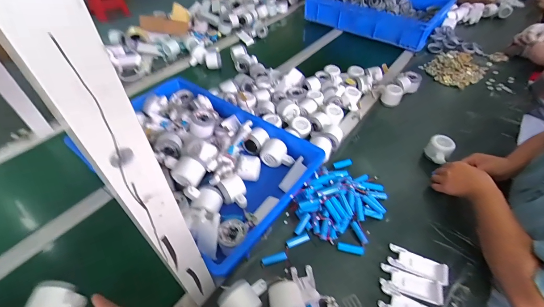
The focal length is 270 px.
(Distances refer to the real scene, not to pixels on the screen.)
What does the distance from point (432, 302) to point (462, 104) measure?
0.823 m

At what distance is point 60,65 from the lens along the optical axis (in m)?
0.144

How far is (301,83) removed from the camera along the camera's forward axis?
2.988 feet

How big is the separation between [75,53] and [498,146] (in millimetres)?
994

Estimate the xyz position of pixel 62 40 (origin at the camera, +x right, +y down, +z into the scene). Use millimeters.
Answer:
(-110, -60, 140)

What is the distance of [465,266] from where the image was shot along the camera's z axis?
527 mm

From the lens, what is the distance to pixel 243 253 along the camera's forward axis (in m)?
0.490

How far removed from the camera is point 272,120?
2.525 feet

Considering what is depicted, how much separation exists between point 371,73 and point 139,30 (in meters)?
1.011

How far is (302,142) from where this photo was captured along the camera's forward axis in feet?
2.240

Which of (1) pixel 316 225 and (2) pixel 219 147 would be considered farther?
(2) pixel 219 147

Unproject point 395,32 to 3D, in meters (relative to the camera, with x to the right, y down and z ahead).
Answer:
(0.564, -0.550, 1.210)

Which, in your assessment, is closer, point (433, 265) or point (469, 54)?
point (433, 265)

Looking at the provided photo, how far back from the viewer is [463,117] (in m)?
0.853

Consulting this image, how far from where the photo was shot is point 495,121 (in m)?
0.846

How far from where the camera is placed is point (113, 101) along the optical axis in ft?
0.580

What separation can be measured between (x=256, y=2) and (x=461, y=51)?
110.4cm

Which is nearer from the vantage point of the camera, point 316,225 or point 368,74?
point 316,225

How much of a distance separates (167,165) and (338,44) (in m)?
1.006

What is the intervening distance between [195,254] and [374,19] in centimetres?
131.3

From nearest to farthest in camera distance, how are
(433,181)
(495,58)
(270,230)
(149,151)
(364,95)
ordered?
(149,151) < (270,230) < (433,181) < (364,95) < (495,58)

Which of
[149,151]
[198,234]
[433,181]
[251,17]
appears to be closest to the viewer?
[149,151]

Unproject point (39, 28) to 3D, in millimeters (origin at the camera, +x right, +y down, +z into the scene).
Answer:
(-114, -61, 131)
